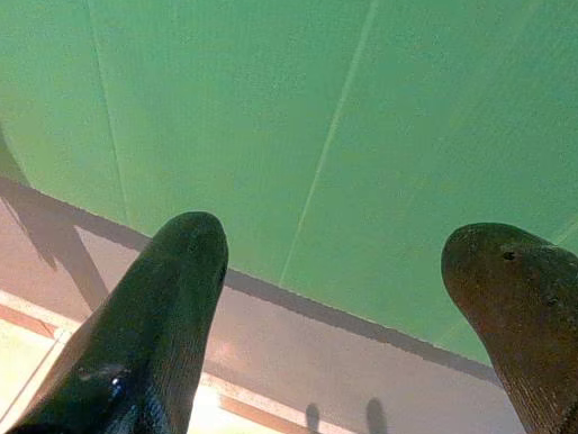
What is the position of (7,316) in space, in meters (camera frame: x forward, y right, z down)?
(0.716, -0.441, 0.156)

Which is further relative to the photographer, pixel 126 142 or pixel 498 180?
pixel 126 142

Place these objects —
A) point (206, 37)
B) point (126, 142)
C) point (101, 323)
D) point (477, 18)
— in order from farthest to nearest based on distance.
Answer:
point (126, 142) → point (206, 37) → point (477, 18) → point (101, 323)

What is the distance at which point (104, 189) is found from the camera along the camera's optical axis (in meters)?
0.282

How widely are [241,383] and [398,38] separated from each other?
0.529m

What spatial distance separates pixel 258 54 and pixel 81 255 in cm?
31.5

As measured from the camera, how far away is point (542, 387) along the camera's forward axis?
66 millimetres

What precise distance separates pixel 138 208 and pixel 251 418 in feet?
1.666

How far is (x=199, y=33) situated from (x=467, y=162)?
4.51 inches

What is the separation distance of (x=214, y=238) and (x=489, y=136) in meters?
0.117

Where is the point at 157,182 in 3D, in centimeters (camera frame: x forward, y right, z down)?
(25.4, -7.3, -1.9)

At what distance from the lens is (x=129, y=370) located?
2.26 inches

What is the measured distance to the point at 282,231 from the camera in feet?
0.807

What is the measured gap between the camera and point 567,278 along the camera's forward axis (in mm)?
68

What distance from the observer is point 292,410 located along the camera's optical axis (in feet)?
1.949

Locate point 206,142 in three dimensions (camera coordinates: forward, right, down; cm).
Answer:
(21.6, -3.9, -3.6)

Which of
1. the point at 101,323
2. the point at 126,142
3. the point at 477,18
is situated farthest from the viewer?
the point at 126,142

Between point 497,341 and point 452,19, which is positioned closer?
point 497,341

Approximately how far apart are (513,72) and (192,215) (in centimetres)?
11.4

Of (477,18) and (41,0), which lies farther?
(41,0)

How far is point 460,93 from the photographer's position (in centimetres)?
15.4

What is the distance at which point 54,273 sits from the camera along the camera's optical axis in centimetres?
48.7

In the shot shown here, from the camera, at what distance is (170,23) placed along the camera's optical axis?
0.175m
